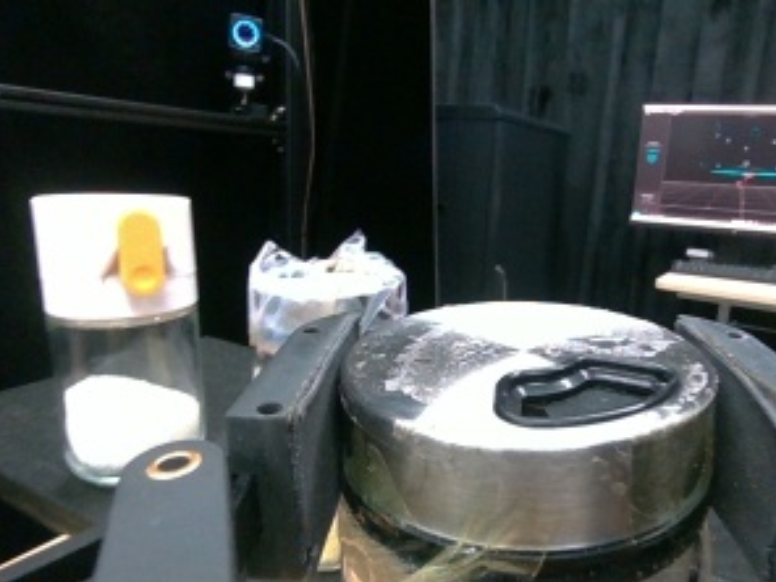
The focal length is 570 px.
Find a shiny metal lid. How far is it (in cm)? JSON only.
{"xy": [530, 407], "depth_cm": 7.5}
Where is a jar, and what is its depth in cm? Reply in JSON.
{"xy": [114, 239], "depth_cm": 22.0}
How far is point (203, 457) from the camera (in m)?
0.066
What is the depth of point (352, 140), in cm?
148.5
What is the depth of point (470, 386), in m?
0.078
